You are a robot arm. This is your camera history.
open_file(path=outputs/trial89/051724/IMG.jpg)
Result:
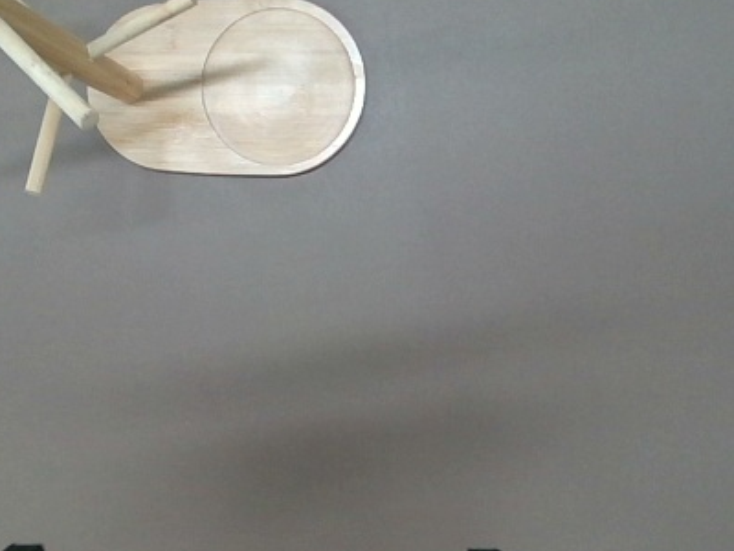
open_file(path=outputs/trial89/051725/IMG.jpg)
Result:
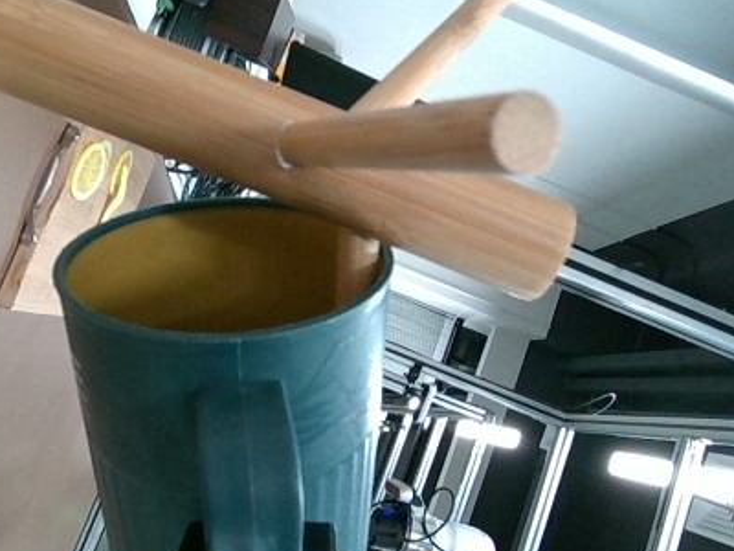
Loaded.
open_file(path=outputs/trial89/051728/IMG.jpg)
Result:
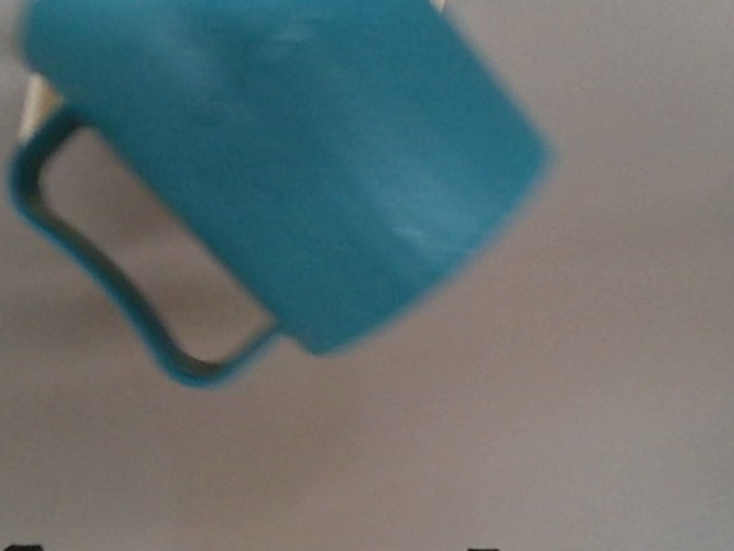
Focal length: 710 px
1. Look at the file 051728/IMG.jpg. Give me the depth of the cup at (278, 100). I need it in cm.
13.1
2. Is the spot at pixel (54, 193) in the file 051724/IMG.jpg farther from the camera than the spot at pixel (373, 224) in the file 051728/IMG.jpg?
Yes.
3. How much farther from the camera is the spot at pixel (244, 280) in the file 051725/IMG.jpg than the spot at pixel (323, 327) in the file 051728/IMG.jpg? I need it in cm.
4.8
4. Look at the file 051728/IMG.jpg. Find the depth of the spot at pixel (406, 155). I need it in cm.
13.7
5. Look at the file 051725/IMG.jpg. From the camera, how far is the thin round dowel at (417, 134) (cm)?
12.1
